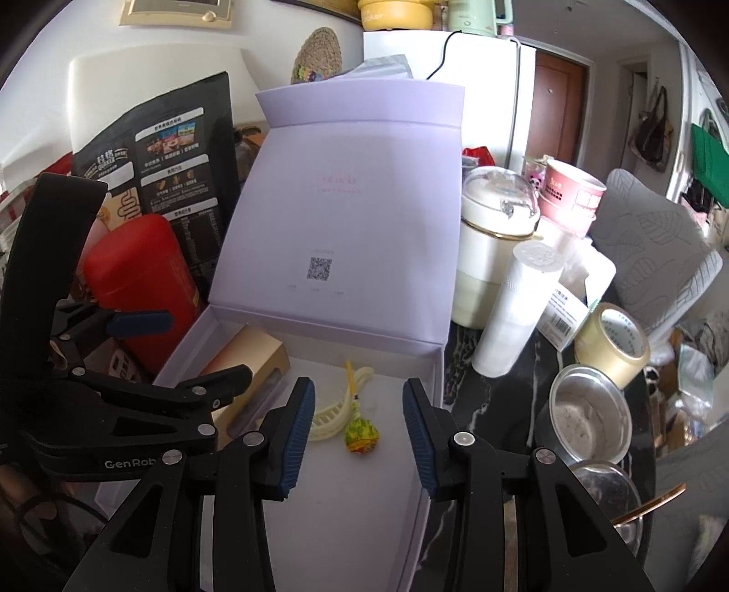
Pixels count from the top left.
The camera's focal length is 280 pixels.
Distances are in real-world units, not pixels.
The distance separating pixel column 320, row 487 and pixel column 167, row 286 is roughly 206 millimeters.
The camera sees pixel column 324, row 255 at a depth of 233 millimeters.
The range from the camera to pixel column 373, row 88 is 214 millimeters.
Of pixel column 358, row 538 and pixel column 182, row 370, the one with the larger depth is pixel column 182, row 370.
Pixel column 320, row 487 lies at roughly 181 millimeters from the camera.
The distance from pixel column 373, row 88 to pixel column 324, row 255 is 181 millimeters.
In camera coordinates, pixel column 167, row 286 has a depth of 201 millimeters.
